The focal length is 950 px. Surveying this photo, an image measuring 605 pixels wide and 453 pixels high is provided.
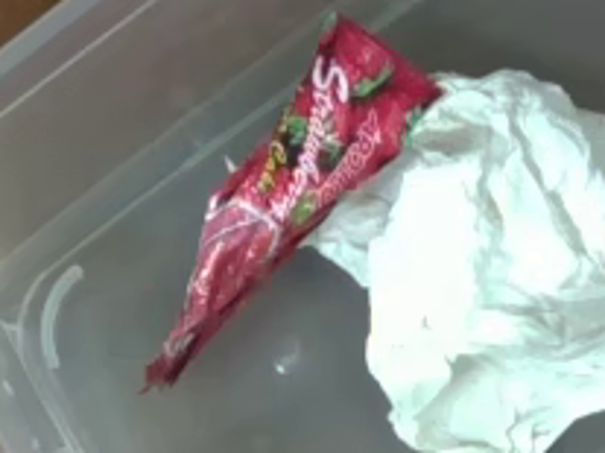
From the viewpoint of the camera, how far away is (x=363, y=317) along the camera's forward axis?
323mm

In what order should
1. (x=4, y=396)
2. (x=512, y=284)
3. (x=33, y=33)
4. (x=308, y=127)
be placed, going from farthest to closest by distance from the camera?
(x=4, y=396), (x=308, y=127), (x=512, y=284), (x=33, y=33)

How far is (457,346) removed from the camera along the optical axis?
0.929 feet

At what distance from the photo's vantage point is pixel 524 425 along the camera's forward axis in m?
0.290

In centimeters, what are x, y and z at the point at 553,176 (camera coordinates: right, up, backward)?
(7.2, 1.4, -27.6)

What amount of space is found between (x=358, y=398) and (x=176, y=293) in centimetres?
7.6

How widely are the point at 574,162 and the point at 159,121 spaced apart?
14.3 cm

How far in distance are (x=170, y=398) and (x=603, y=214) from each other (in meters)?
0.159

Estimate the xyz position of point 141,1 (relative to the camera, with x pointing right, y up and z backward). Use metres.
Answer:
(-0.044, 0.061, -0.269)

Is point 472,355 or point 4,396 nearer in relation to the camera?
point 472,355

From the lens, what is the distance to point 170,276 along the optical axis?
34.3cm

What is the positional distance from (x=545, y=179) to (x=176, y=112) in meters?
0.133

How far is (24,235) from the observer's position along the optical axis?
34.4 centimetres

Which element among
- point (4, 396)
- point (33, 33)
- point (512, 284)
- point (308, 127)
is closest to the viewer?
point (33, 33)

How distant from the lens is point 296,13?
33.0 cm

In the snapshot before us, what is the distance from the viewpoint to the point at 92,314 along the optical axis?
0.347 meters

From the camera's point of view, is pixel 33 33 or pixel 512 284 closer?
pixel 33 33

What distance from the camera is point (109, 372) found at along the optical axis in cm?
34.0

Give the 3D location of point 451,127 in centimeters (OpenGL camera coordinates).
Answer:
(4.4, 2.8, -28.1)

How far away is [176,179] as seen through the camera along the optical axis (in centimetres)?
35.1

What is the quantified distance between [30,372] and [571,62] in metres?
0.220

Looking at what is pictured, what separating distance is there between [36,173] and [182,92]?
0.185 ft
